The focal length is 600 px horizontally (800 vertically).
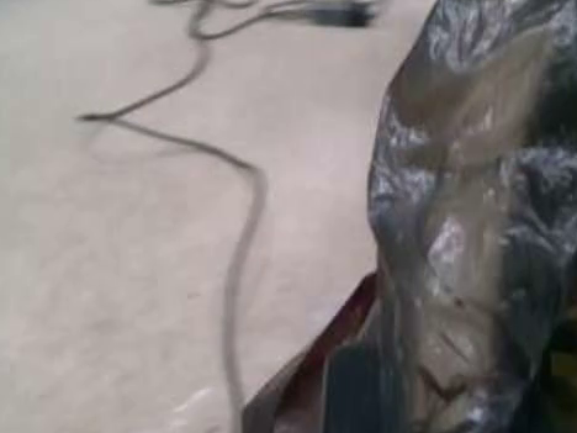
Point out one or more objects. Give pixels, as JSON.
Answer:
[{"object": "liner", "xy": [513, 133]}]

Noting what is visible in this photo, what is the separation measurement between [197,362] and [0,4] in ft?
4.28

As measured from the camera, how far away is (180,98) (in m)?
1.34

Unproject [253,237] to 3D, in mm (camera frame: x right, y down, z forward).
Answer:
(-51, 27, 967)

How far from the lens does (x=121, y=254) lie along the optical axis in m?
0.96

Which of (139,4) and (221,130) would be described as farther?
(139,4)

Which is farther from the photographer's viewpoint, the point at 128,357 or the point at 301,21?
the point at 301,21

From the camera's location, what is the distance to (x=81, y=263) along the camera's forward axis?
0.95 metres

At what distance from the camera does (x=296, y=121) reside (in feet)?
4.02

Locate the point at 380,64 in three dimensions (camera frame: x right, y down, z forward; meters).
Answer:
(0.210, -0.251, 1.388)

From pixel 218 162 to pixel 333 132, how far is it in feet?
0.72

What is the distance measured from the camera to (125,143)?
1.21 meters

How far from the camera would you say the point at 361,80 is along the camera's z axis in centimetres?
133.6

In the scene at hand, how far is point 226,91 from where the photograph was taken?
1.34m

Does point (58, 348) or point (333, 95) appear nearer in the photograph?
point (58, 348)

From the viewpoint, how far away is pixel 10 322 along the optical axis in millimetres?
869

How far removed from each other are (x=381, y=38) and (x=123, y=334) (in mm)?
908

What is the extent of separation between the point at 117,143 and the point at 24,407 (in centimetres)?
52.9
